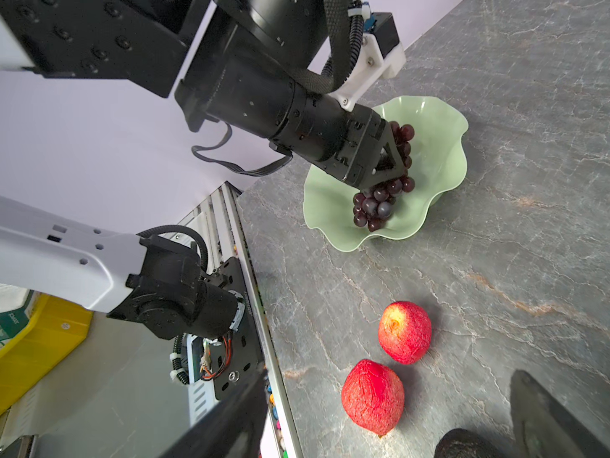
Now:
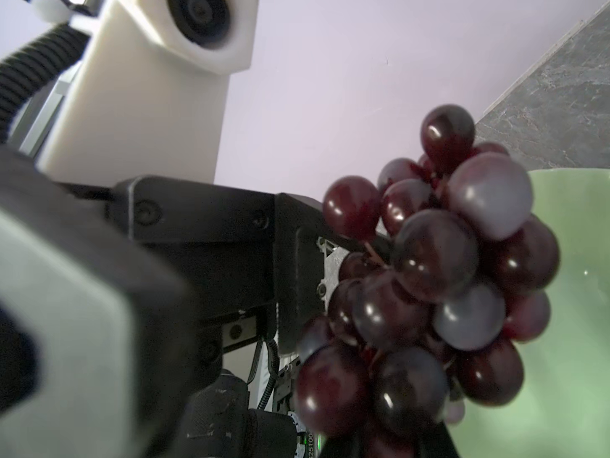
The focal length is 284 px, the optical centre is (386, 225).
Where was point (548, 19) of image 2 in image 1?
[402, 28]
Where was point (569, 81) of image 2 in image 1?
[413, 65]
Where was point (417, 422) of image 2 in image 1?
moved
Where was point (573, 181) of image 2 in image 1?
[406, 102]
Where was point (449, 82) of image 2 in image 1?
hidden
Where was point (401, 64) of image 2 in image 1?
hidden
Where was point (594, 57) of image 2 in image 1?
[425, 53]
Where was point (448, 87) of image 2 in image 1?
hidden
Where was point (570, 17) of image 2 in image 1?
[415, 30]
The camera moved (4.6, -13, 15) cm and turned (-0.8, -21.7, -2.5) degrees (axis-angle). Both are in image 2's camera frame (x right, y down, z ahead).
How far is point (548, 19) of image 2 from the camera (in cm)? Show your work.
In image 1: (402, 28)
Lens distortion: small, but non-square pixels can throw off triangulation
Depth by eye ≈ 41.3 cm
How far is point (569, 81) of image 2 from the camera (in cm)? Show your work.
In image 1: (413, 65)
Lens distortion: small, but non-square pixels can throw off triangulation
Depth by eye ≈ 33.3 cm
